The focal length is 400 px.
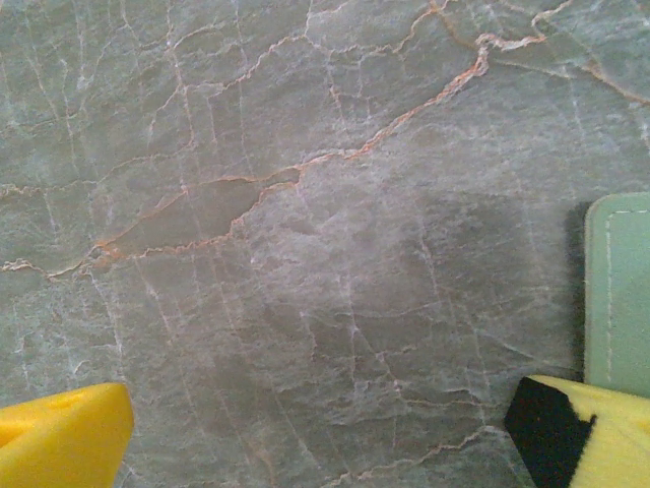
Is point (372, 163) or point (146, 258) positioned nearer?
point (372, 163)

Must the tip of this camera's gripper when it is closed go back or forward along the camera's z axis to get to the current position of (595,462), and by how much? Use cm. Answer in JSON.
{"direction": "back", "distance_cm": 2.3}

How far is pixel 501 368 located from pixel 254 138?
87 millimetres

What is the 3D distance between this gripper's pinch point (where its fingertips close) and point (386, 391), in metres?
0.018

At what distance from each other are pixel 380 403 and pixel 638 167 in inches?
3.13

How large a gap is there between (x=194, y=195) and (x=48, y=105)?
69 mm

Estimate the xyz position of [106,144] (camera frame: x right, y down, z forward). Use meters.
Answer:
(-0.070, -0.033, 0.129)

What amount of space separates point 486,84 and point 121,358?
0.433ft

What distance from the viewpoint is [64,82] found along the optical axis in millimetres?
135

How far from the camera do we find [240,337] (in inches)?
4.51

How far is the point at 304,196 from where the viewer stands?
0.108m

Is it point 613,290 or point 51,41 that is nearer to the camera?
point 613,290

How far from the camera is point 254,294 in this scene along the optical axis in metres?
0.113

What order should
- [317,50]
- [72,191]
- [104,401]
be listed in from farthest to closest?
[72,191], [317,50], [104,401]

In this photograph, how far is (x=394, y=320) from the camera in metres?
0.101

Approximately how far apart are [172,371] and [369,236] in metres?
0.074

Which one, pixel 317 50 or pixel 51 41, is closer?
pixel 317 50

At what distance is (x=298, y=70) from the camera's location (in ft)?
0.355

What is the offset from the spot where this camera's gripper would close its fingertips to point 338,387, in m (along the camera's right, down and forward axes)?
(0.004, 0.003, 0.012)

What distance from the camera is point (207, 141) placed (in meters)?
0.117

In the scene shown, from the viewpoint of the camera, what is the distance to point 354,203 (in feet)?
0.340

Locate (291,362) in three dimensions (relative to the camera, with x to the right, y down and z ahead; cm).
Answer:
(-0.8, 3.2, 11.0)

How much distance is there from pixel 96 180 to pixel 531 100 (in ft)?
0.422

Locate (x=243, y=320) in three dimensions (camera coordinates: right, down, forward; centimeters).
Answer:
(-2.2, 2.2, 11.4)

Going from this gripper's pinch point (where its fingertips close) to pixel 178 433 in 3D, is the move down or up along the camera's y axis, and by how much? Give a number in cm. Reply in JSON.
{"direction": "down", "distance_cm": 2.3}

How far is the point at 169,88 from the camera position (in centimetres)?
12.1

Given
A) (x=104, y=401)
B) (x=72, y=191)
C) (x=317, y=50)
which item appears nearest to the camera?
(x=104, y=401)
